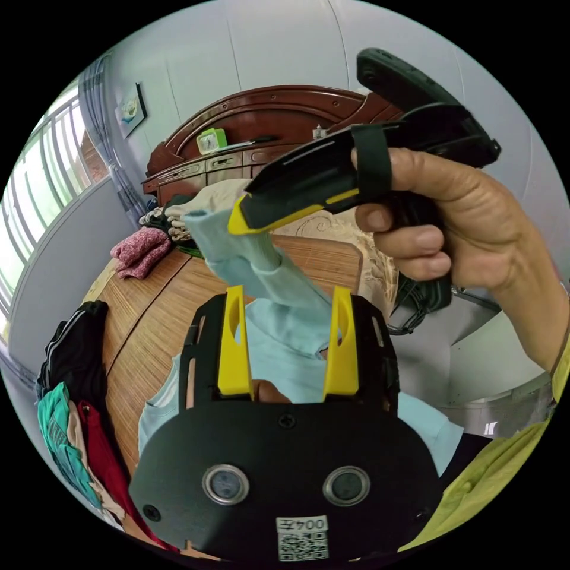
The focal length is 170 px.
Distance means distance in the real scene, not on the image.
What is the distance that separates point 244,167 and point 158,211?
78.6 centimetres

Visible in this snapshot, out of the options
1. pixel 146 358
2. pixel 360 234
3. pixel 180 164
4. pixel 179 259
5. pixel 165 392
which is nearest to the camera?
pixel 165 392

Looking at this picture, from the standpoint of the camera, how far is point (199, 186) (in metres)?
1.034

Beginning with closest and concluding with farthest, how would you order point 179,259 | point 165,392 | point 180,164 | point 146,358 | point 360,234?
point 165,392 → point 146,358 → point 360,234 → point 179,259 → point 180,164

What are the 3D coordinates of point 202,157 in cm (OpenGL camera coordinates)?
(-60.3, 95.3, -89.2)

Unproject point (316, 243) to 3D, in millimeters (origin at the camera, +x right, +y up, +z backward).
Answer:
(132, 207, -723)

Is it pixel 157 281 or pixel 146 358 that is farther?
pixel 157 281

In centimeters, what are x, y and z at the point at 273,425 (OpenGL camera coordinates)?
(-0.4, -4.5, -4.5)

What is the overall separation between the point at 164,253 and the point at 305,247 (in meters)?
0.836

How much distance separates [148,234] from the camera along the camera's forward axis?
0.739 m

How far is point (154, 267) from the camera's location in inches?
32.31

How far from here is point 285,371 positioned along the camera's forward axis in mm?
430

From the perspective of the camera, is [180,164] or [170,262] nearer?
[170,262]

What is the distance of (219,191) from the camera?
0.671m

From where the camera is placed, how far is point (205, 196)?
2.262 ft

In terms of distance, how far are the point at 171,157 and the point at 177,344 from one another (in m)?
1.728

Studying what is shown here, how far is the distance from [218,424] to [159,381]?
0.651 meters

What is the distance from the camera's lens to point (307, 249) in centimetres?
71.1

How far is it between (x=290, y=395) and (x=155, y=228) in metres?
1.120

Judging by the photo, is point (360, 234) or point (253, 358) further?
point (360, 234)

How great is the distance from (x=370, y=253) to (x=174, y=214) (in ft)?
2.873

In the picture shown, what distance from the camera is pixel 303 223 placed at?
78.4 centimetres

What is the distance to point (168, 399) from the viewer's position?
1.305 feet
